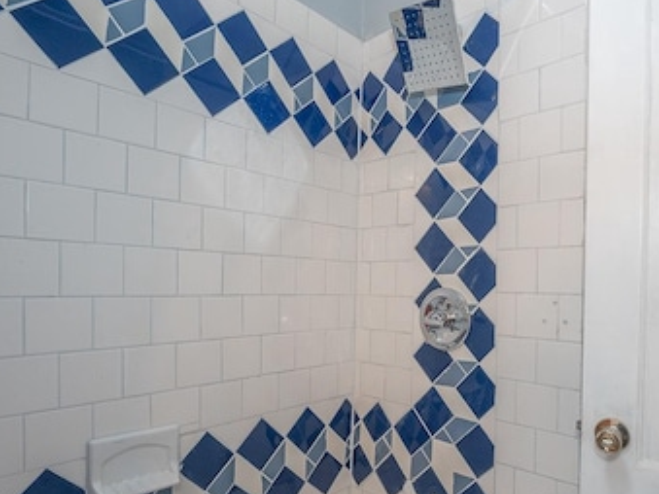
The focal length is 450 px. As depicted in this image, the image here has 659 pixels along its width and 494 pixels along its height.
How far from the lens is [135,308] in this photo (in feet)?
3.34

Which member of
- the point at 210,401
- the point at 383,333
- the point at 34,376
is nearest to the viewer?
the point at 34,376

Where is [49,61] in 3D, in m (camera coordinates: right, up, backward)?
(-0.48, 0.32, -0.97)

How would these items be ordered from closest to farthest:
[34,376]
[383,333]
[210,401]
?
1. [34,376]
2. [210,401]
3. [383,333]

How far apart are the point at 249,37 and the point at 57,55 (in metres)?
0.43

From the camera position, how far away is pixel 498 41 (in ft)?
3.64

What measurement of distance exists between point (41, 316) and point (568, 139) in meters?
1.10

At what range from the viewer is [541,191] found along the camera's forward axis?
3.23 feet

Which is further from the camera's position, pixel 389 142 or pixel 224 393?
pixel 389 142

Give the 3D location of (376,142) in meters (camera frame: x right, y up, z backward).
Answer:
(0.16, 0.31, -1.40)

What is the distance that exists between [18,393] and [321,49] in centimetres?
110

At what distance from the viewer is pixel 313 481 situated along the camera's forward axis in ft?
4.17

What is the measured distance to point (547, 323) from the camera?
942 mm

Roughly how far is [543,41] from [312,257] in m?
0.80

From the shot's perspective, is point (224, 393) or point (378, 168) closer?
point (224, 393)

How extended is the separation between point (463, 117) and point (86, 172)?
0.84 meters

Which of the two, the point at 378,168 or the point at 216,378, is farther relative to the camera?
the point at 378,168

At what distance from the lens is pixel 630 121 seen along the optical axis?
80 centimetres

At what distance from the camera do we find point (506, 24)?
43.3 inches

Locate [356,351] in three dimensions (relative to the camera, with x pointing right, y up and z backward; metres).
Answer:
(0.10, -0.34, -1.40)

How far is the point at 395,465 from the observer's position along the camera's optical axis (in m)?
1.23

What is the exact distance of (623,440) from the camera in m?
0.74

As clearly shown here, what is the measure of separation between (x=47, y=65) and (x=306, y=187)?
580mm
